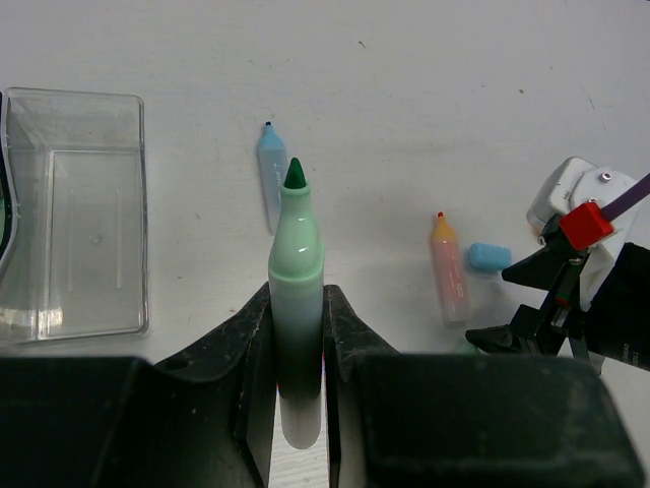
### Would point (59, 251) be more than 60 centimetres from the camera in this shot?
No.

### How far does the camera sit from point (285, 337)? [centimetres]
Approx. 11.3 centimetres.

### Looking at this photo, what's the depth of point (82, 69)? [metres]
Approx. 0.329 metres.

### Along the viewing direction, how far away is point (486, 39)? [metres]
Approx. 0.483 metres.

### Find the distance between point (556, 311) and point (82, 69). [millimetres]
Approx. 400 millimetres.

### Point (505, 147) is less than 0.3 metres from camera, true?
No.

